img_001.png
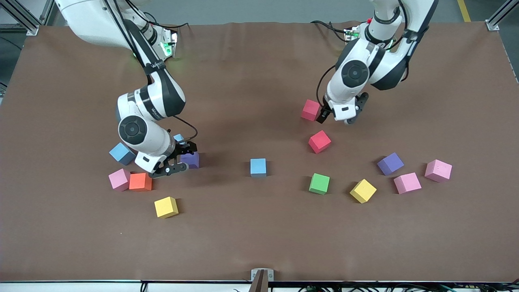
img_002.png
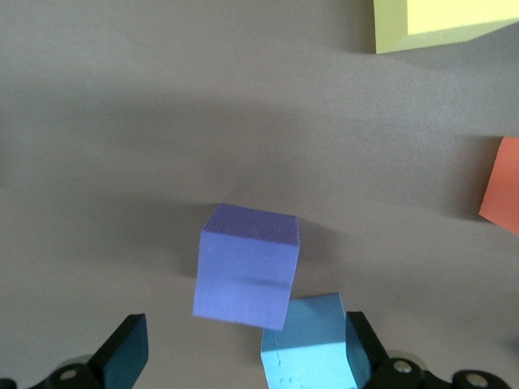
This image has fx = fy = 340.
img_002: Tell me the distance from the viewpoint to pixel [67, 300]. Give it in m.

0.291

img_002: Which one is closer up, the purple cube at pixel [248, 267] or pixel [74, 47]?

purple cube at pixel [248, 267]

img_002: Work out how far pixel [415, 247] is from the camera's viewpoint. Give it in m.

0.254

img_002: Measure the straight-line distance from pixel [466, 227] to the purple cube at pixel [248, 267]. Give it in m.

0.169

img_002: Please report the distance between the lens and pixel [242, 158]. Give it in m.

0.248

